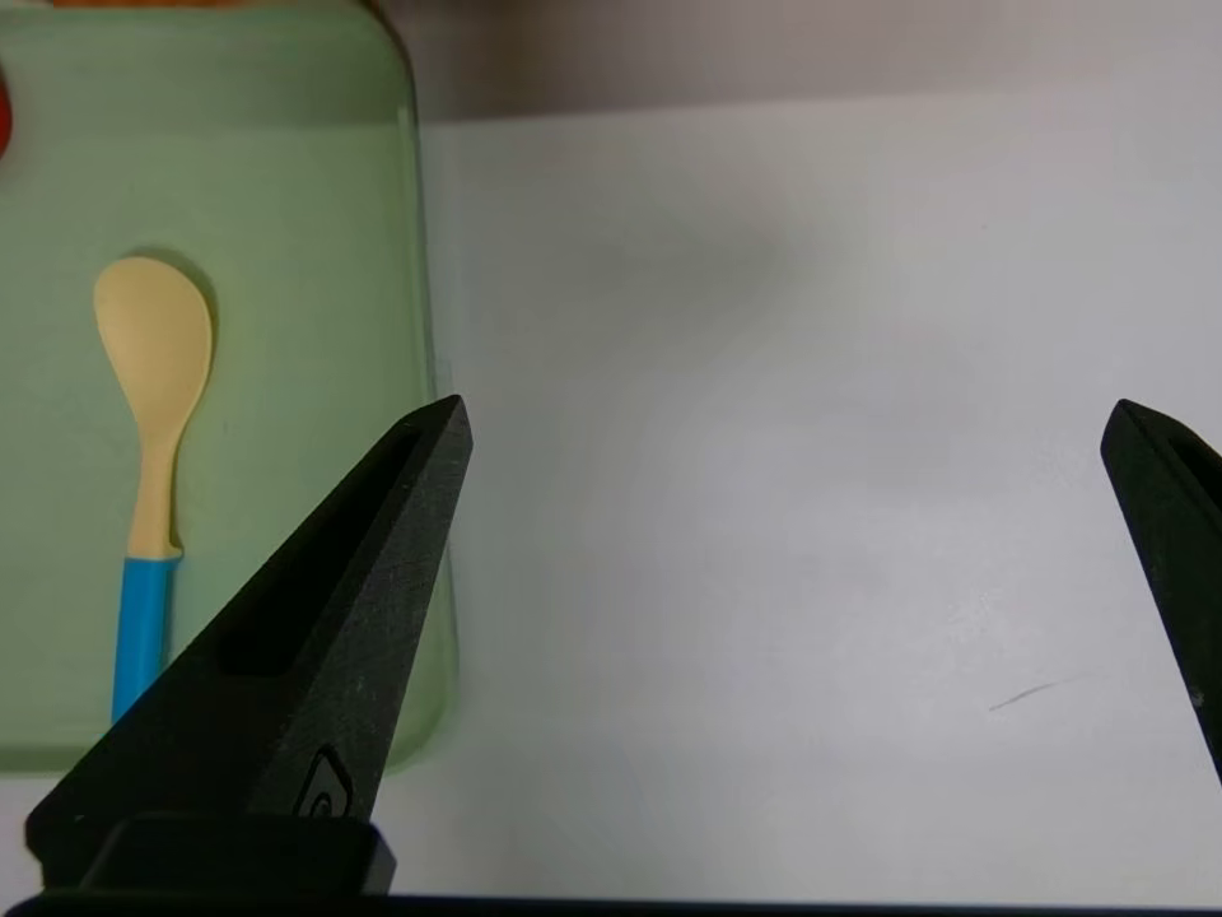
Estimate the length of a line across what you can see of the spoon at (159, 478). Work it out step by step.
Physical size ≈ 13.1 cm
Edge pixels: (150, 259), (166, 632)
Size in the image = sqrt((166 - 150)^2 + (632 - 259)^2) = 373 px
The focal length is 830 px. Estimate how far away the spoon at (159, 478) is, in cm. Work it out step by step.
Depth = focal length * physical size / size in the image = 830 * 13.1 / 373 = 29.2 cm
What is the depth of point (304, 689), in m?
0.07
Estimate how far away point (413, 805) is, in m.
0.31
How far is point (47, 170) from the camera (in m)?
0.29
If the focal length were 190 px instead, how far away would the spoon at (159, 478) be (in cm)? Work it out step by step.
Depth = focal length * physical size / size in the image = 190 * 13.1 / 373 = 6.7 cm
